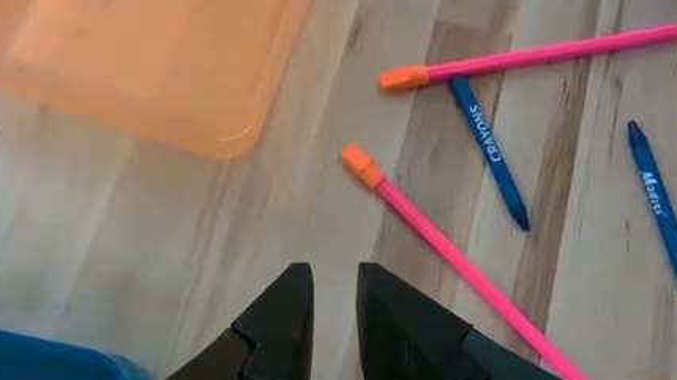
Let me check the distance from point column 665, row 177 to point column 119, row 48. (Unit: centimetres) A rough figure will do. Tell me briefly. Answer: Approximately 29 cm.
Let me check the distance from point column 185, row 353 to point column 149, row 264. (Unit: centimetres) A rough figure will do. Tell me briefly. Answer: Approximately 5 cm.
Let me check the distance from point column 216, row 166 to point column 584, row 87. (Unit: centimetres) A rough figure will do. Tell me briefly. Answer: Approximately 20 cm.
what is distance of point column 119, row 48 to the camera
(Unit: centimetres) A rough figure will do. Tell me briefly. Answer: The depth is 27 cm.
